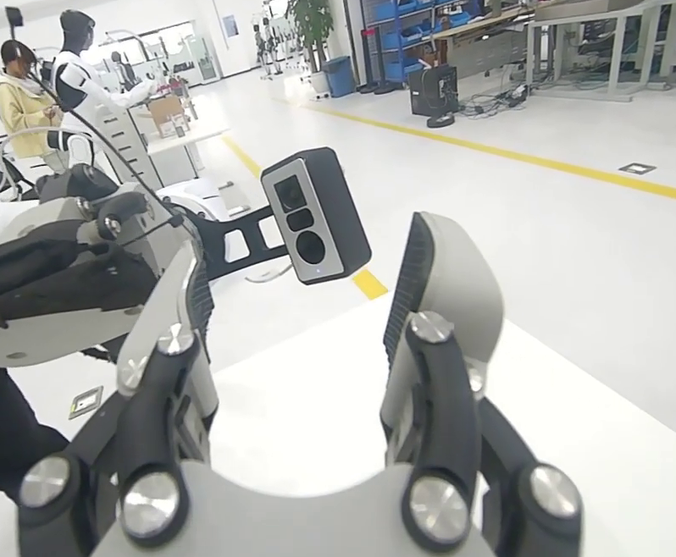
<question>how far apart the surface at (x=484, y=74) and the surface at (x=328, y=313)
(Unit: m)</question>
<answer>A string stretched from the surface at (x=484, y=74) to the surface at (x=328, y=313) would measure 3.55 m.</answer>
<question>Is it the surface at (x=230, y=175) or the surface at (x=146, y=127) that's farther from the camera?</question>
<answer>In this photo, of the surface at (x=230, y=175) and the surface at (x=146, y=127), the more distant one is the surface at (x=230, y=175).</answer>
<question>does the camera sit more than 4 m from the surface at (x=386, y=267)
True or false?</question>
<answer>False</answer>
